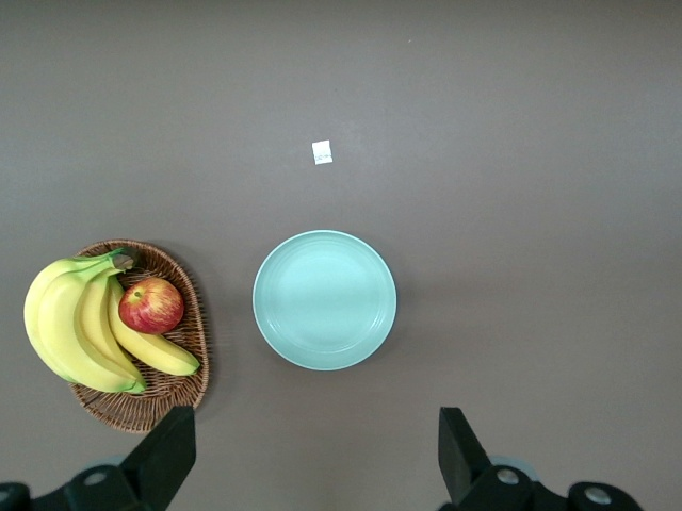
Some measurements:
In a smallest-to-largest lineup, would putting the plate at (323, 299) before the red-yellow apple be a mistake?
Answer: yes
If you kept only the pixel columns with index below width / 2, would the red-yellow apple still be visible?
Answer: yes
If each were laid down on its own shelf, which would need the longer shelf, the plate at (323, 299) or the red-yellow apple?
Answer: the plate
